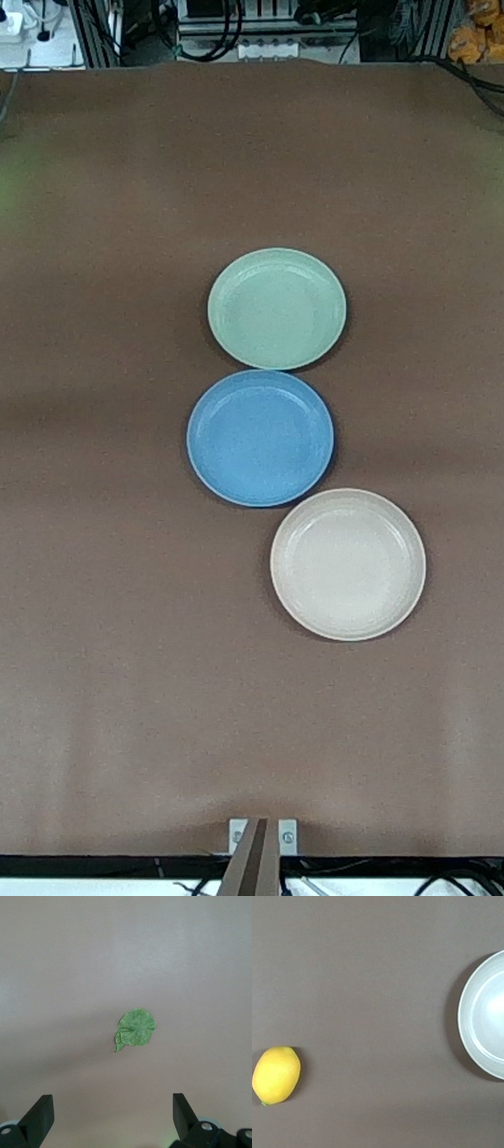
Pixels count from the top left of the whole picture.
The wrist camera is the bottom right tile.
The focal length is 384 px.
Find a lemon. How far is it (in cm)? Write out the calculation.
Pixel: (275, 1076)
Opposite edges: (276, 1046), (276, 1103)
Size in pixels = 1103 - 1046 = 57 px
Real size ~ 8.1 cm
Distance from the camera = focal length * real size / size in pixels = 384 * 8.1 / 57 = 54.6 cm
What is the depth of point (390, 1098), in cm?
59.0
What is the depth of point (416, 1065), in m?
0.586
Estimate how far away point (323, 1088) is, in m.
0.587
